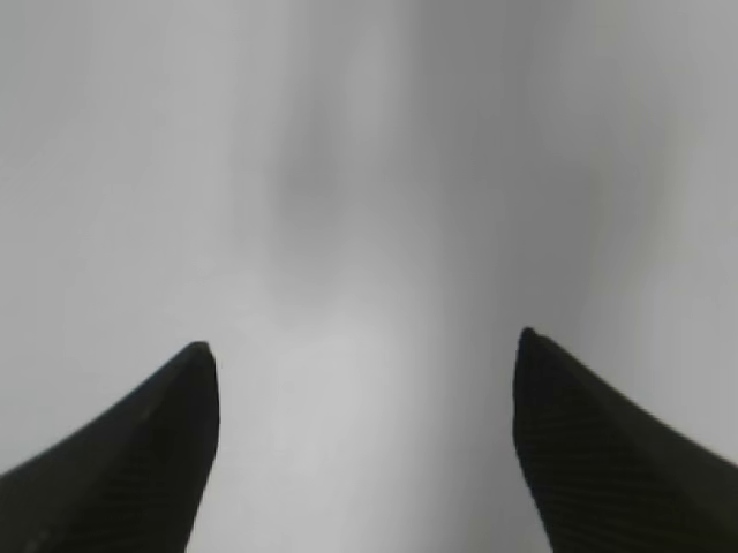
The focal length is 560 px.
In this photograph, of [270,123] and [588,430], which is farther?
[270,123]

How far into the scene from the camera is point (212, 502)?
0.21m

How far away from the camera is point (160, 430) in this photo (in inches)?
3.51

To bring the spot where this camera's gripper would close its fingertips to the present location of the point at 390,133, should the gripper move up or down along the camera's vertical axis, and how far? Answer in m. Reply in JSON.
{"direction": "up", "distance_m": 0.066}

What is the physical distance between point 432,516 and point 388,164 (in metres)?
0.13

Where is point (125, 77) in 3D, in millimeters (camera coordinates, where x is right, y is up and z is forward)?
(-82, 59, 190)

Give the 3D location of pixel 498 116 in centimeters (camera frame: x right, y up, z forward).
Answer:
(4.2, 4.6, 18.7)

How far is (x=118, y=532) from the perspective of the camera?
0.07 metres

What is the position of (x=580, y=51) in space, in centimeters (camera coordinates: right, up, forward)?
(6.8, 6.6, 18.4)

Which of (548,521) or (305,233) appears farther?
(305,233)

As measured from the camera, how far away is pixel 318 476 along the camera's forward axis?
0.666ft

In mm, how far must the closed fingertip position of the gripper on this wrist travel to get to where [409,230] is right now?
80

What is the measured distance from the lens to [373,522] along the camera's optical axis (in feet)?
0.67

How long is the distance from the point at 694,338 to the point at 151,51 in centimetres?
20.6

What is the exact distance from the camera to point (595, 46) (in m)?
0.18

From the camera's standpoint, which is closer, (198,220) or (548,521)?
(548,521)

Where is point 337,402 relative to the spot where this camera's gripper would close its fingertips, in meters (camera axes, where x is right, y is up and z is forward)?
(-0.011, -0.027, 0.079)

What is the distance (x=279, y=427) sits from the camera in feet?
0.66

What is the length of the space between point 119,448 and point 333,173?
0.13 meters

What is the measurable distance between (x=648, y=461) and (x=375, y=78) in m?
0.14

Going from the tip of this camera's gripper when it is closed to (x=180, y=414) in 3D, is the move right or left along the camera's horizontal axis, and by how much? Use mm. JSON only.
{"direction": "left", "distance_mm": 31}

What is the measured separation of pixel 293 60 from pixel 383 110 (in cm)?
3.4

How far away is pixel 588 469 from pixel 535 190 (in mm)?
118

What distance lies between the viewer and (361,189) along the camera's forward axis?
0.19 metres

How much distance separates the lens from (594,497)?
85mm
